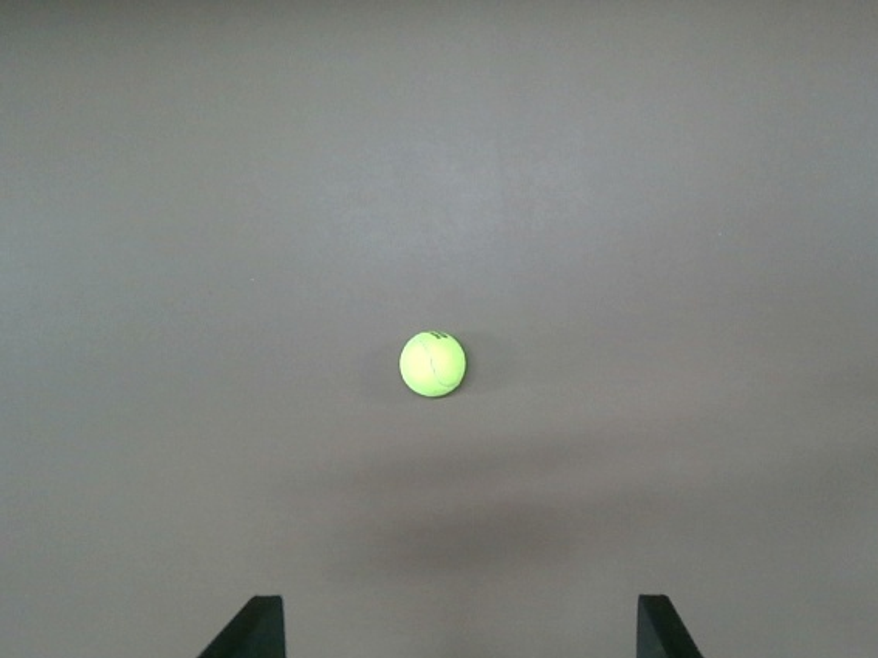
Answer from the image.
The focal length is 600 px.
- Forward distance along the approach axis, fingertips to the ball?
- about 42.5 cm
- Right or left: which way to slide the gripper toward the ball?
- left
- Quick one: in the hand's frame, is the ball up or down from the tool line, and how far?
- up: 4.0 cm
